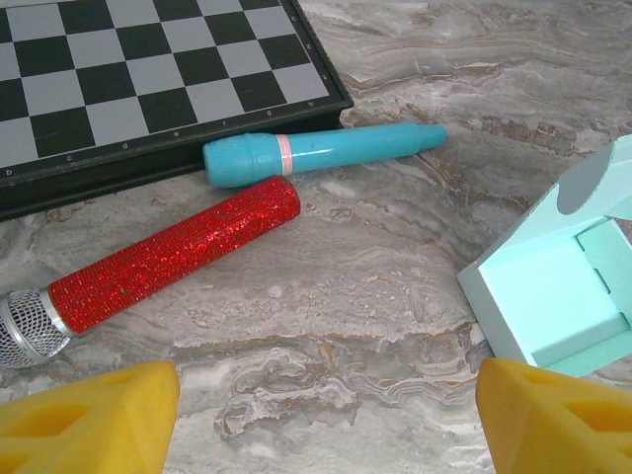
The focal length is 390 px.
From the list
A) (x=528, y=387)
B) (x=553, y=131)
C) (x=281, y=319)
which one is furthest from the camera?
(x=553, y=131)

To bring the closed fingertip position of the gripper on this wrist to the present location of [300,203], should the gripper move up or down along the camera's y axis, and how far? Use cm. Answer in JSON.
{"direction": "up", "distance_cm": 6.3}

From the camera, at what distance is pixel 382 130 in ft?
1.190

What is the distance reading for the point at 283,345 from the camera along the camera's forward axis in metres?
0.303

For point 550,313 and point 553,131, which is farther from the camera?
point 553,131

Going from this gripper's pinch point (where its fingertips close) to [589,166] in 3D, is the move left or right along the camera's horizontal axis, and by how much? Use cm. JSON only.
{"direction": "right", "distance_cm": 14.3}

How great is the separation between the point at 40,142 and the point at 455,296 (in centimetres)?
35.8

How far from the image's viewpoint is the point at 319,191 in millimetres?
362

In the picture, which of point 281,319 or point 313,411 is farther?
point 281,319

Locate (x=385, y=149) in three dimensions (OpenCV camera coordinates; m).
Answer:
(0.061, -0.083, 0.364)

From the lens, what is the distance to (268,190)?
0.310m

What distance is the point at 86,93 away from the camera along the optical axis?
1.023ft

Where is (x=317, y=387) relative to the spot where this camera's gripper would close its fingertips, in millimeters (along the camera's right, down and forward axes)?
(-4, 79, 202)

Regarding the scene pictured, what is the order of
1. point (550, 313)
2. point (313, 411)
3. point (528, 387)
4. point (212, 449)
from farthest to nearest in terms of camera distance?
point (550, 313) → point (313, 411) → point (212, 449) → point (528, 387)

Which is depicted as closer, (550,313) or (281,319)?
(281,319)

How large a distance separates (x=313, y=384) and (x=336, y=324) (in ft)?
0.164

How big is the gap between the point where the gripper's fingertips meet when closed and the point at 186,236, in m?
0.215

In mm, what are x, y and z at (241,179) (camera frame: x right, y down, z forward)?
(-65, -48, 320)

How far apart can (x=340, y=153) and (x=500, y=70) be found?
27.1 centimetres

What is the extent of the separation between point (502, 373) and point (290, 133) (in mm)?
307

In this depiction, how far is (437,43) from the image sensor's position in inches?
18.51

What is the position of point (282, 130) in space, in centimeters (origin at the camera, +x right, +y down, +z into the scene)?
(-3.4, -9.5, 34.5)

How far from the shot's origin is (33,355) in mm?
239

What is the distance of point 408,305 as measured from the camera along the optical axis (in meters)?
0.333

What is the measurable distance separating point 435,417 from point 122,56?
397 mm

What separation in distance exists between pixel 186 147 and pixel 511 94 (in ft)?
1.241

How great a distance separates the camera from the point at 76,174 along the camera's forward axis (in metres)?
0.290
